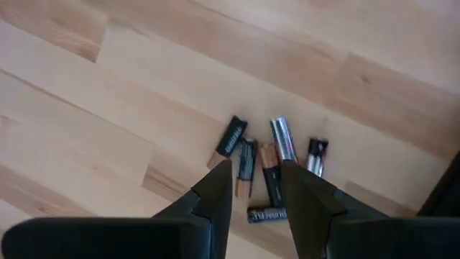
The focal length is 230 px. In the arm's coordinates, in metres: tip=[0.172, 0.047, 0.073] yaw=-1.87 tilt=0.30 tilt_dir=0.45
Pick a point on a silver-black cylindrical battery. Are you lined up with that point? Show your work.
Silver-black cylindrical battery: at (280, 126)
Where the gripper would land: (266, 140)
Gap right in the picture ≈ 0.010 m
Gap up in the picture ≈ 0.014 m
Picture right, in the arm's axes = (cos(yaw), sin(yaw)) = (cos(-1.87), sin(-1.87)) = (-0.295, -0.956)
Picture up, in the arm's axes = (-sin(yaw), cos(yaw)) = (0.956, -0.295)
Move = gap right * picture right + gap up * picture up = 0.010 * (-0.295, -0.956) + 0.014 * (0.956, -0.295) = (0.010, -0.014) m
Goal = tip + move = (0.172, 0.047) + (0.010, -0.014) = (0.182, 0.033) m
Length of the move = sqrt(0.010^2 + (-0.014)^2) = 0.017 m
Lined up (within 0.02 m)? 0.017 < 0.02, so yes
